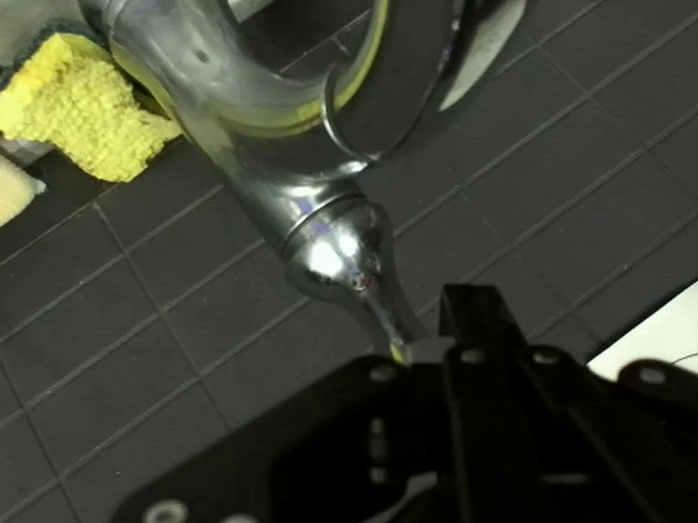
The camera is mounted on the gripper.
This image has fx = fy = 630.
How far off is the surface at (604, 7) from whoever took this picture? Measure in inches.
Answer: 15.9 inches
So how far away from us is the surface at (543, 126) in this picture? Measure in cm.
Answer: 38.8 centimeters
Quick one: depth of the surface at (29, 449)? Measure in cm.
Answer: 37.9 centimeters
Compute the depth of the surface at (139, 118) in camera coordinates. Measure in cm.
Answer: 34.0 centimeters
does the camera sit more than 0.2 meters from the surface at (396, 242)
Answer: yes
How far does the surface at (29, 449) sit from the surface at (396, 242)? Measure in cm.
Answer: 25.2 centimeters
